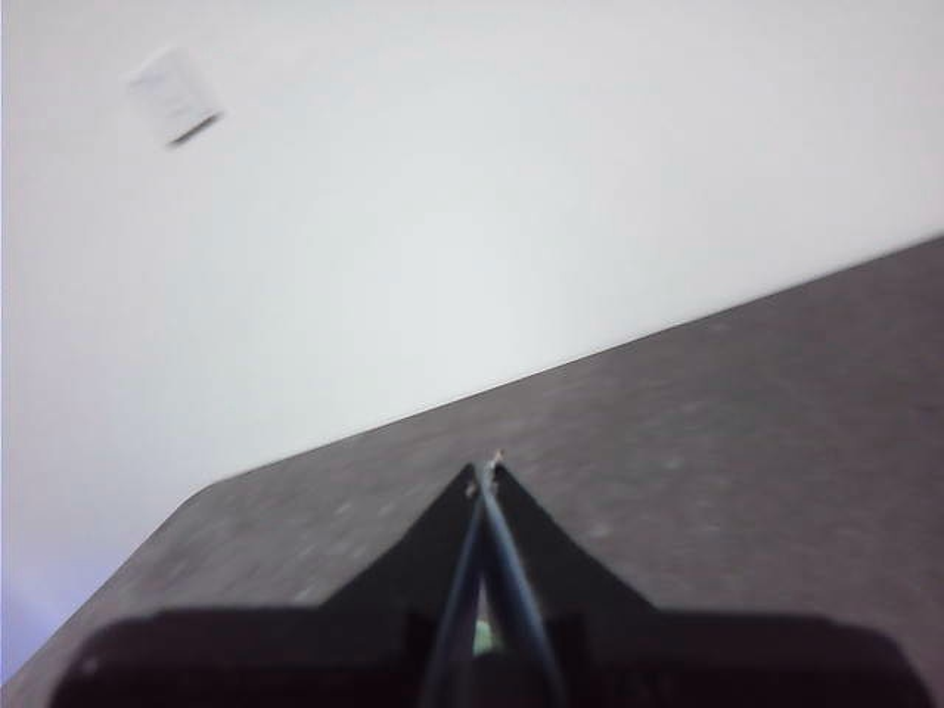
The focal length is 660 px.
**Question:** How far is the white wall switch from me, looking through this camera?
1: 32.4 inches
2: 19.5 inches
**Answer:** 1

